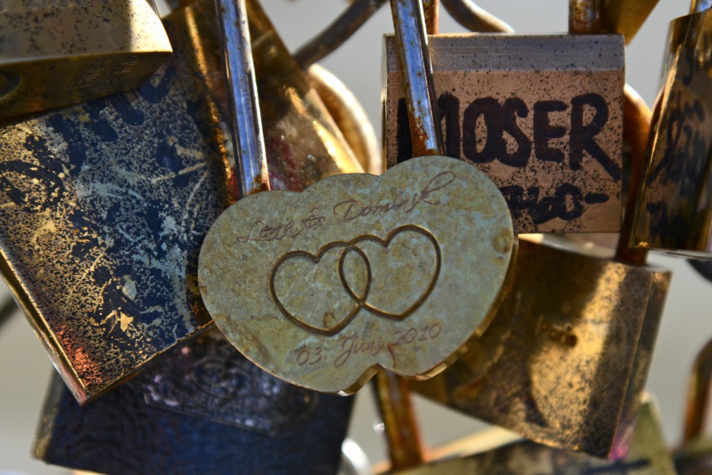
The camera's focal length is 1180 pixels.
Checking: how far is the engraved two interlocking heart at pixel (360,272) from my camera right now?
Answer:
About 8in from the camera.
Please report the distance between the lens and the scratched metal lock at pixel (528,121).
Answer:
Around 8in.
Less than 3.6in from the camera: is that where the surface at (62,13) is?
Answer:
No.
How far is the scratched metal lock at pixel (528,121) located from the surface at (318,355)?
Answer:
I'd say 2in.
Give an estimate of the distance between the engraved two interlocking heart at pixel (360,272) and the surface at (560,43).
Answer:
~2in
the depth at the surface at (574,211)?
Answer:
The camera is 8in from the surface at (574,211).
